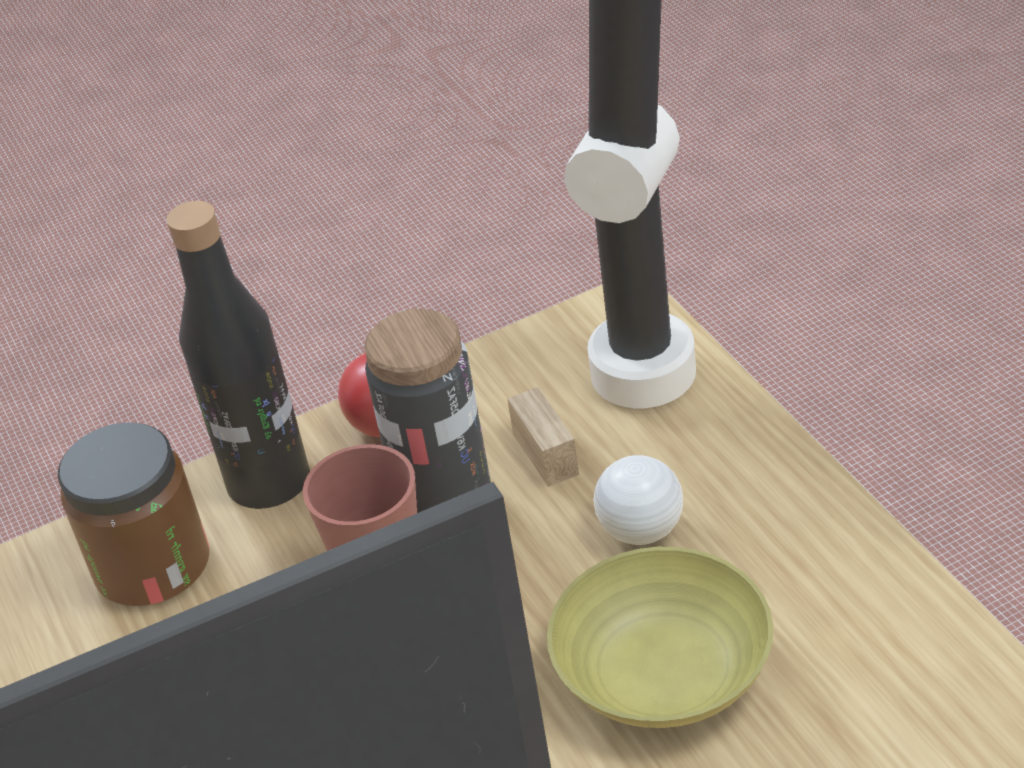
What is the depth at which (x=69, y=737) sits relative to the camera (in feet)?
1.89

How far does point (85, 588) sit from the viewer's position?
1237 millimetres

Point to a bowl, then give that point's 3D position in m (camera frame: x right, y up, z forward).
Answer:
[660,636], at (0.092, -0.156, 1.141)

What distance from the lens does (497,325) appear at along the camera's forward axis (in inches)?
91.96

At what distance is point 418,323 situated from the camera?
1162 mm

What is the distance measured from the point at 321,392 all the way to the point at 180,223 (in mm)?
1149

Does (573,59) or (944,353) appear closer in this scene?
(944,353)

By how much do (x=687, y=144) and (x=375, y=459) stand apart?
1.50 meters

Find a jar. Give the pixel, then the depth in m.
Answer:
[427,402], 1.145 m

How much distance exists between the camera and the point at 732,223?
2.43 metres

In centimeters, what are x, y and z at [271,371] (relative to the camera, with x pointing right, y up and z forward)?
(-15.8, 0.8, 121.1)

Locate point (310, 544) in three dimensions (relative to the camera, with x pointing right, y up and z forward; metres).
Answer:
(-0.136, -0.108, 1.242)

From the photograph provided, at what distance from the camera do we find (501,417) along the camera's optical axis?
1313 millimetres

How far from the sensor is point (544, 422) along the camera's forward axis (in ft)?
4.11

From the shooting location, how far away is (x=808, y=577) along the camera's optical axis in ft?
3.83

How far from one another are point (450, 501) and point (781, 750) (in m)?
0.54

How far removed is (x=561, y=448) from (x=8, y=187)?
169.2 cm

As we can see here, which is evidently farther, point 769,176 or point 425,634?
point 769,176

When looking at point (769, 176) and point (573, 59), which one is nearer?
point (769, 176)
